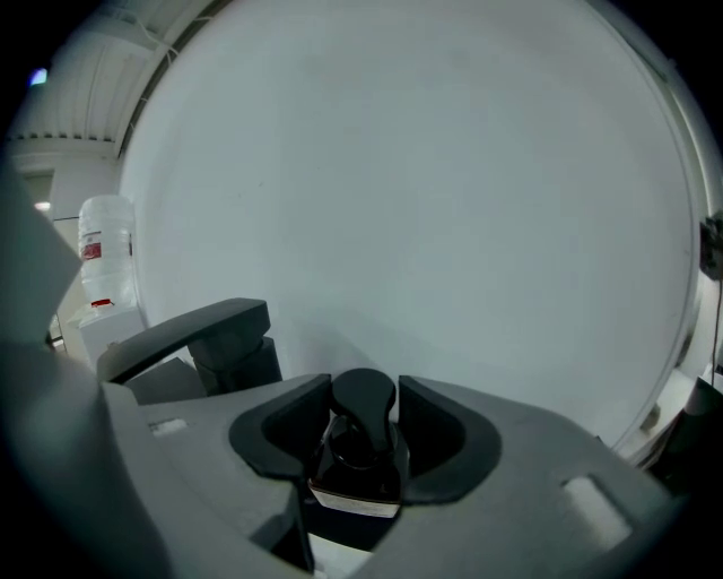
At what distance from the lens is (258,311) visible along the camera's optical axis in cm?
9.7

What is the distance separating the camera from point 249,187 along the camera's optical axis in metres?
0.130

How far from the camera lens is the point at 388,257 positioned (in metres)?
0.110

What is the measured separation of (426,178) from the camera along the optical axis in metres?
0.092

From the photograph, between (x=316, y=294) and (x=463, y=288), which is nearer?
(x=463, y=288)

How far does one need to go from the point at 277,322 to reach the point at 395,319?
0.107 metres

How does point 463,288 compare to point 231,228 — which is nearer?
point 463,288

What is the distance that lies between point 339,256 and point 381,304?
0.148 feet

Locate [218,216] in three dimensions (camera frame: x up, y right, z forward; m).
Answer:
(0.081, -0.159, 0.148)

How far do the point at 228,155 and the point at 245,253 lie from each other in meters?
0.121

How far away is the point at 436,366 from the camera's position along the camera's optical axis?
0.373 ft

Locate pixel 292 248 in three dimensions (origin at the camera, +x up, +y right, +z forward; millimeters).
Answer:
(33, -56, 129)

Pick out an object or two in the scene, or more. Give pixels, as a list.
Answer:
- dark pump bottle (360, 452)

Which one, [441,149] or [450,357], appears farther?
[450,357]

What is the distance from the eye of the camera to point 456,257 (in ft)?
0.319

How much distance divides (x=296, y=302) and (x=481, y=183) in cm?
15.8

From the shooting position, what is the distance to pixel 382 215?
0.345 feet

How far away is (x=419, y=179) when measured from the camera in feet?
0.307
